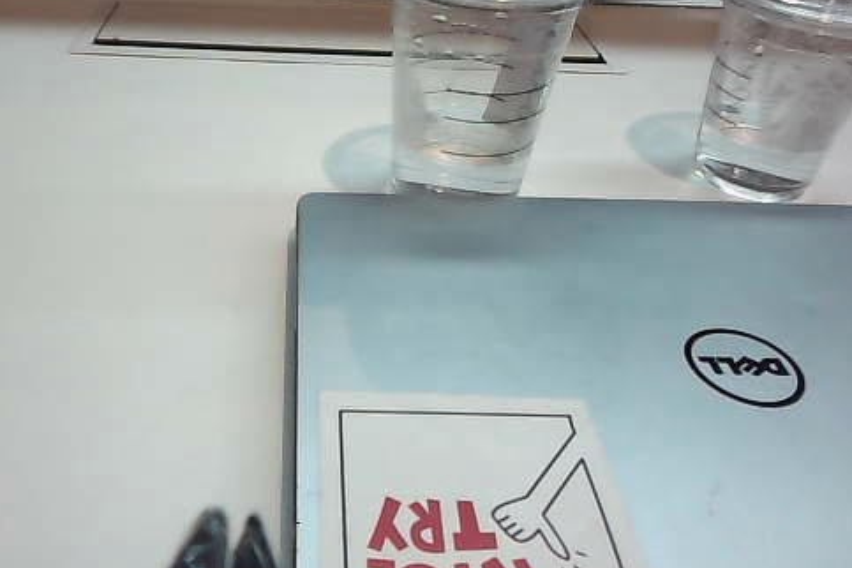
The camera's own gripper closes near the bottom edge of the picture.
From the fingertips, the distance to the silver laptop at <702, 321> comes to 27.8 centimetres.
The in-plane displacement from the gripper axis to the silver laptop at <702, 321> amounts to 16.2 centimetres right and 11.0 centimetres down.
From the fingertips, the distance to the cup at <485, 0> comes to 28.3 centimetres.
